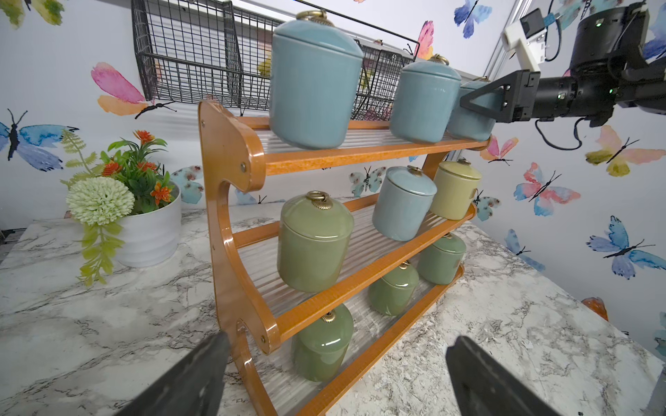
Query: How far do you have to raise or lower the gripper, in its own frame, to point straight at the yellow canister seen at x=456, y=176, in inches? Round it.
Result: The up/down move of the end effector in its own frame that lines it up with the yellow canister seen at x=456, y=176 is 2 inches down.
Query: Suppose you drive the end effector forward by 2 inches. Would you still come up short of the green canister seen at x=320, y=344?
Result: Yes.
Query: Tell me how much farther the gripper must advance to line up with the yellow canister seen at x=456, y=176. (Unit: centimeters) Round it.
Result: Something like 33 centimeters.
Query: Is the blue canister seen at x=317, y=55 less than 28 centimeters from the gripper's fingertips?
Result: Yes.
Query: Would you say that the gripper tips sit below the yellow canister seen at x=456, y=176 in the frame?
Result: Yes.
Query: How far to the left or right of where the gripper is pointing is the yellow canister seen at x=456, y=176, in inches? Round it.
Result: Estimate: 8 inches to the right.
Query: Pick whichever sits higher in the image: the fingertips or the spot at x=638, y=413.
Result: The fingertips are higher in the image.
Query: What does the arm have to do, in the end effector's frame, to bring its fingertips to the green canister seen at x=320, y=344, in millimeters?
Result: The fingertips will meet the green canister seen at x=320, y=344 after a gripper-frame move of 18 millimeters to the left, 161 millimeters down and 113 millimeters forward.
